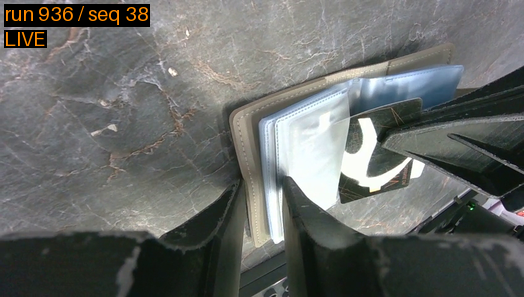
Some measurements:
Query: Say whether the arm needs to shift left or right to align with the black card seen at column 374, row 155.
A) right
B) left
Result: A
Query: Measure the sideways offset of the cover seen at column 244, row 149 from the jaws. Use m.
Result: 0.009 m to the left
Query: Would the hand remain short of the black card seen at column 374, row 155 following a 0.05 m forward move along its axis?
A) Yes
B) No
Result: B
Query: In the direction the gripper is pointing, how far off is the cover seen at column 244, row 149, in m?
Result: 0.006 m
